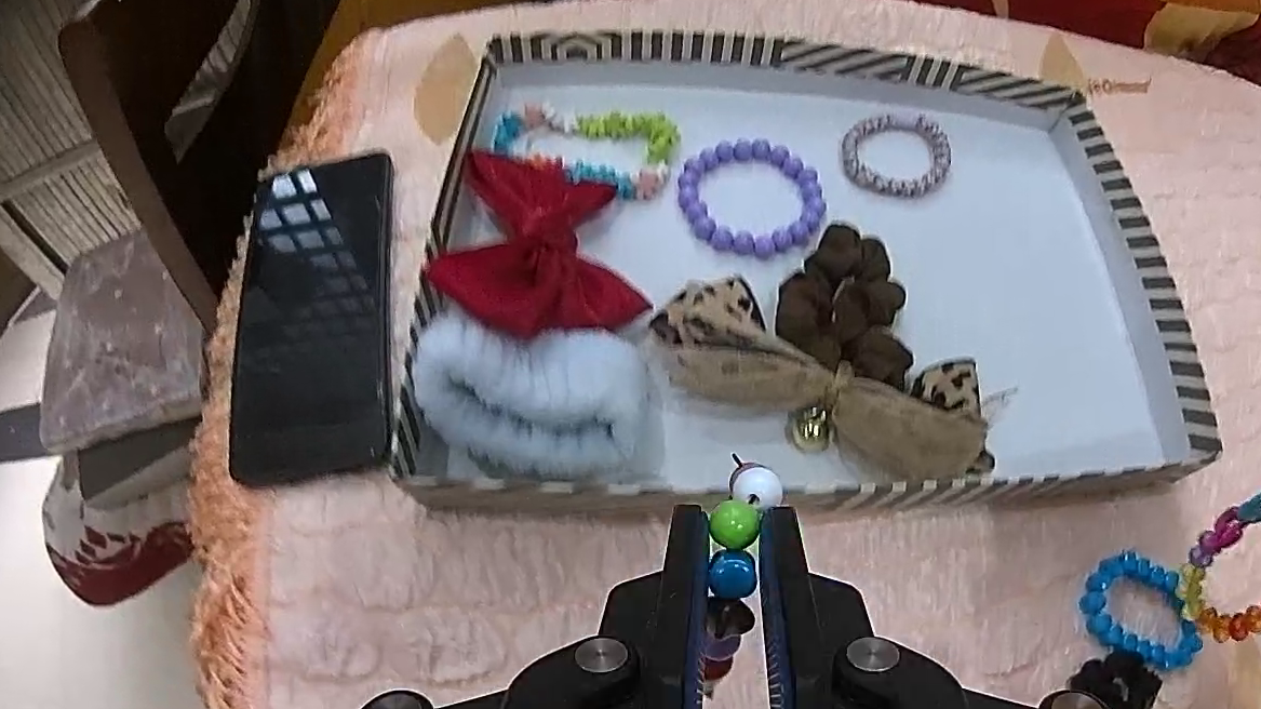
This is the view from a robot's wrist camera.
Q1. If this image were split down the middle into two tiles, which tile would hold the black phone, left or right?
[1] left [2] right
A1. [1]

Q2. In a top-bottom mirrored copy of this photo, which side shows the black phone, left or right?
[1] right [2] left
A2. [2]

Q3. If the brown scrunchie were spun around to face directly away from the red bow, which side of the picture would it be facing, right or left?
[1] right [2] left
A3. [1]

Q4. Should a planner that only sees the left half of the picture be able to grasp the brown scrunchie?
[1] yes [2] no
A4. [2]

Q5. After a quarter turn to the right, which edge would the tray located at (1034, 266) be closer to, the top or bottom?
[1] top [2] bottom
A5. [2]

